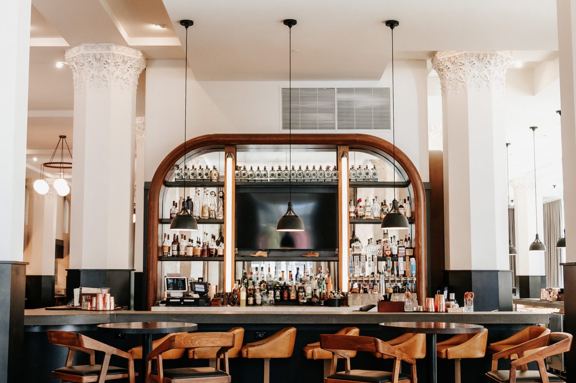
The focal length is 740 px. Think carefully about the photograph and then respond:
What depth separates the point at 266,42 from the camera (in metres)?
8.02

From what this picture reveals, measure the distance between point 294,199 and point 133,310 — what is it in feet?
8.30

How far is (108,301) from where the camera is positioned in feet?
24.0

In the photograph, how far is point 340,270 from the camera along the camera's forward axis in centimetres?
939

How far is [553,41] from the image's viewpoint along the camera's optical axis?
321 inches

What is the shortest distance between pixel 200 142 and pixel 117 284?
6.78 ft

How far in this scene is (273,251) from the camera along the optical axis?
31.4 ft

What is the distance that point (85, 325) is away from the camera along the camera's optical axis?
6679mm

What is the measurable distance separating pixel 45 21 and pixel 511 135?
9.43m

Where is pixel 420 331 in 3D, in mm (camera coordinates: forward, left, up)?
(4710, -842, -895)

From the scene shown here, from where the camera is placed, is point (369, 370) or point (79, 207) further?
point (79, 207)

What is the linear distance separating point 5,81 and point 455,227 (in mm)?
6022

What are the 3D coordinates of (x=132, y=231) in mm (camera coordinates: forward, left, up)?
(9739, 2064, -531)

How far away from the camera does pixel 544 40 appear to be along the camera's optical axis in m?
8.12

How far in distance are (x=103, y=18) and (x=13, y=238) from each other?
11.7 ft

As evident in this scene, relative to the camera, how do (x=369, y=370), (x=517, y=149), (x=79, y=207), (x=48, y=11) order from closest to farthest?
1. (x=369, y=370)
2. (x=48, y=11)
3. (x=79, y=207)
4. (x=517, y=149)

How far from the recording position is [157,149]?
9.66m

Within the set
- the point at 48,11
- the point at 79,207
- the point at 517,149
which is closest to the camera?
the point at 48,11

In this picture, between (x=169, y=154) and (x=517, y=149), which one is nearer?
(x=169, y=154)

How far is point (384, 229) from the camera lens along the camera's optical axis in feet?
31.4

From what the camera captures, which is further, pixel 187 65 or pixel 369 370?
pixel 187 65

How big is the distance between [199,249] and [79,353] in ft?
9.63

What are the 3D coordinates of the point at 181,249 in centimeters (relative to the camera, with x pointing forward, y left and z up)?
(954, 138, -75)
